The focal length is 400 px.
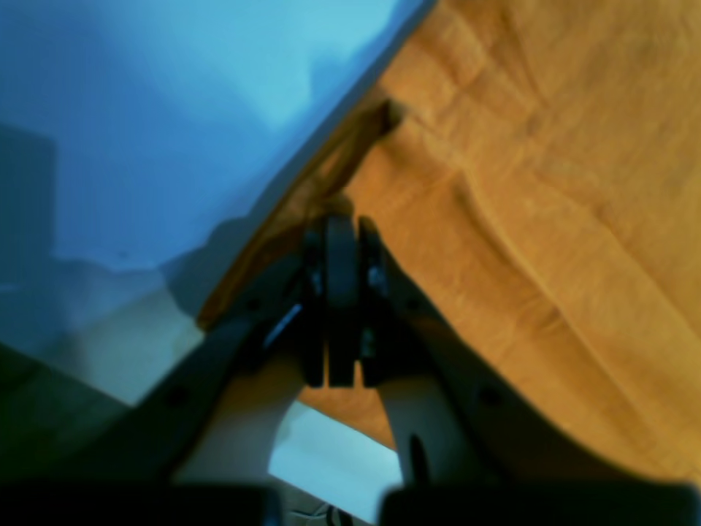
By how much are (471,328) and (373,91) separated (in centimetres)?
8.7

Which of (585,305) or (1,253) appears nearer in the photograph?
(1,253)

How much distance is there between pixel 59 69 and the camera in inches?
3.78

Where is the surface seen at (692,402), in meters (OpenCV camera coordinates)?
(0.147, 0.060, 0.173)

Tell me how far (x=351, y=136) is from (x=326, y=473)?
0.378 feet

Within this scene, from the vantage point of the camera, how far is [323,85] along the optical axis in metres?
0.11

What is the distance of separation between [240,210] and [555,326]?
12.1cm

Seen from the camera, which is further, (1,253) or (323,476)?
(323,476)

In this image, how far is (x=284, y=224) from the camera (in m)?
0.12

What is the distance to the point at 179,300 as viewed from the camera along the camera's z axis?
119 mm

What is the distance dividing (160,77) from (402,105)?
0.07 meters

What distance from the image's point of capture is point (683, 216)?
15.2 cm

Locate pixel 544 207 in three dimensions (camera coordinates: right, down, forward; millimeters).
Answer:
(69, -20, 143)

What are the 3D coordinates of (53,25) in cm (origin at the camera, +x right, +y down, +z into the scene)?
(-7.2, -5.8, 9.4)

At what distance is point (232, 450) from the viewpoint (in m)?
0.07

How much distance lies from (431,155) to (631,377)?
0.13 metres

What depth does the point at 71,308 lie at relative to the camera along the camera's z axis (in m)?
0.11

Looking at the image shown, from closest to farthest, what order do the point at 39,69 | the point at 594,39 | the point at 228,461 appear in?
1. the point at 228,461
2. the point at 39,69
3. the point at 594,39

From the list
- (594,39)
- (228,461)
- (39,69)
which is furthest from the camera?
(594,39)

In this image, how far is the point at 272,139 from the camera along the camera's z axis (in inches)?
4.50

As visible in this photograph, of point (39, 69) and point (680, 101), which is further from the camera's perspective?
point (680, 101)

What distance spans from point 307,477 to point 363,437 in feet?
0.08

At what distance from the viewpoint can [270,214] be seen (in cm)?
12.0
